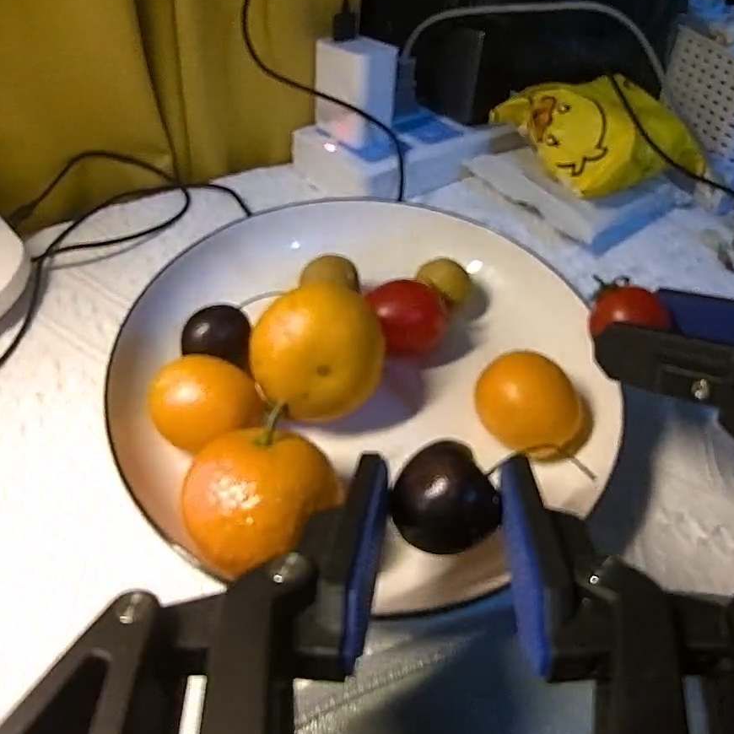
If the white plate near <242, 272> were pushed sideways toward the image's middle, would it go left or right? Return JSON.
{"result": "right"}
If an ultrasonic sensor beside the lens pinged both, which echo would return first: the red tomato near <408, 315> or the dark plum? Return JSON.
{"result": "the dark plum"}
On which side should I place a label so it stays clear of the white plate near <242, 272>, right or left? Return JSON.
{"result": "right"}
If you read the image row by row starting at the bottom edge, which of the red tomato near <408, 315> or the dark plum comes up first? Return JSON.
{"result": "the dark plum"}
